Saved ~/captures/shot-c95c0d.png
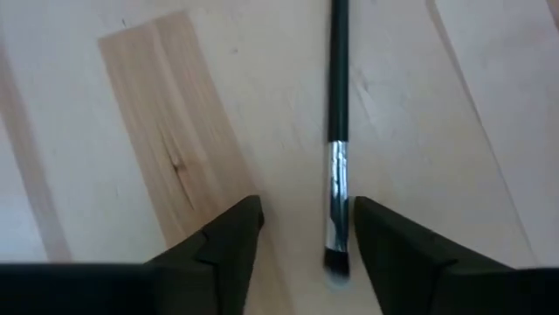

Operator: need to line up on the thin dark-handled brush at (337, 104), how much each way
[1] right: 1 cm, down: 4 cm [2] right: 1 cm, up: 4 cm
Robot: 2
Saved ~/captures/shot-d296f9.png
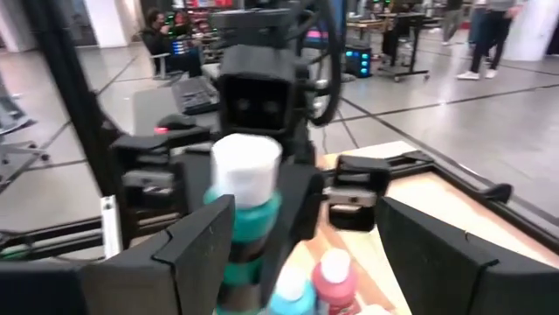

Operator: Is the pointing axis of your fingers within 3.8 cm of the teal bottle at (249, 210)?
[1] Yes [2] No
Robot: 1
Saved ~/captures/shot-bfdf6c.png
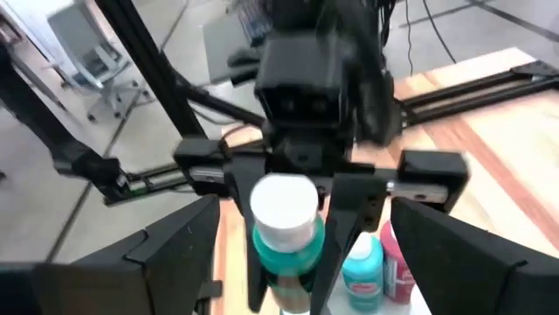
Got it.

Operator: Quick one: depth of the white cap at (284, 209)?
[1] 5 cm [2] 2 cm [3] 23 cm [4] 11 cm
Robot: 4
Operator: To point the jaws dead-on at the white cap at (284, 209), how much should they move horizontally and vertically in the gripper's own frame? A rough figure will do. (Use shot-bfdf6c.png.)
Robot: left: 1 cm, down: 0 cm
